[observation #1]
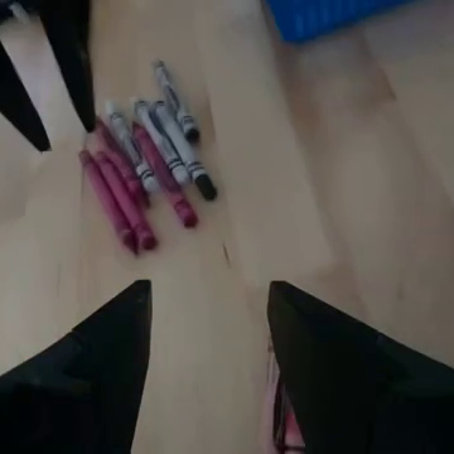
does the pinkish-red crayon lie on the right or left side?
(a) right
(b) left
(b) left

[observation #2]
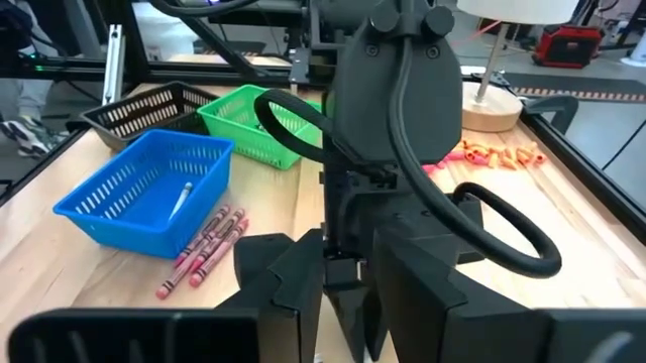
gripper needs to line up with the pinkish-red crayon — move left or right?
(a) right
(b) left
(b) left

